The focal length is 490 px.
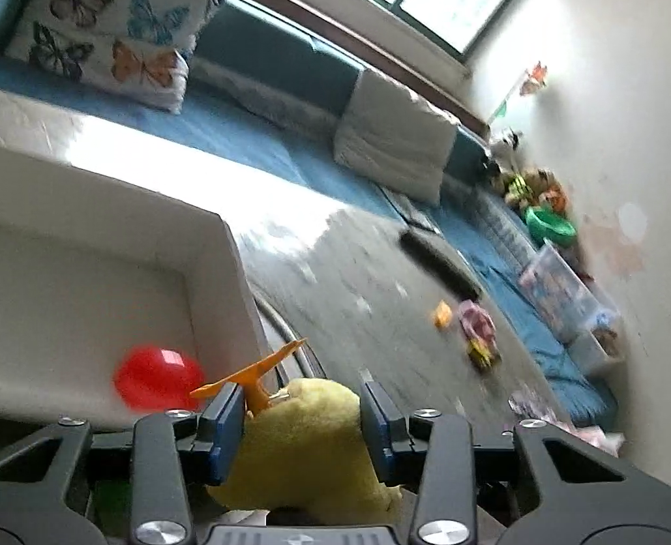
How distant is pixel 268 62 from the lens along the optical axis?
1840 mm

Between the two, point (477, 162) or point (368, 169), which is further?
point (477, 162)

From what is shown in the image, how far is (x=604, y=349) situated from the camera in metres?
1.895

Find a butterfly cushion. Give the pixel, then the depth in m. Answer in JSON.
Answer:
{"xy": [117, 21], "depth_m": 1.295}

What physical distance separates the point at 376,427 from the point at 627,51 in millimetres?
2852

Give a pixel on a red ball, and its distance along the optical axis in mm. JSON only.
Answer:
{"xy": [156, 377], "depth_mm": 284}

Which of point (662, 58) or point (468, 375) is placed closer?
point (468, 375)

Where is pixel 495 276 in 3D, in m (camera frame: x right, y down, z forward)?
(0.690, 0.017, 2.032)

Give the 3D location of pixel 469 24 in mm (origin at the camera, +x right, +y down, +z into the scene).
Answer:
(922, -1660, 2911)

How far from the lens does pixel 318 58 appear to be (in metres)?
1.918

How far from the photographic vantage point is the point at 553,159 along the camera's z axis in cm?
242.2

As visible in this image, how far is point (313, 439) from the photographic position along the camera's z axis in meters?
0.138

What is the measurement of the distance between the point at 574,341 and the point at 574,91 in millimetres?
1408

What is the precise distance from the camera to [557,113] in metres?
2.439

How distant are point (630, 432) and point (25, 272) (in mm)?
2281

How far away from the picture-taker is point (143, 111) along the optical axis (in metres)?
1.358

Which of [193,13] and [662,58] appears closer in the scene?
[193,13]

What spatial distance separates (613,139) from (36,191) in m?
2.560

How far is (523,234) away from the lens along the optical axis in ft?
7.377

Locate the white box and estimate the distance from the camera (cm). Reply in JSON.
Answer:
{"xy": [215, 289], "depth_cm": 36.0}
